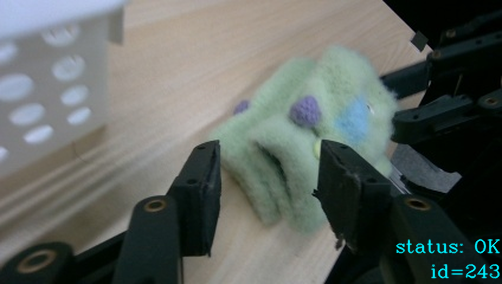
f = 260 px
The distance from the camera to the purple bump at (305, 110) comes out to 13cm.
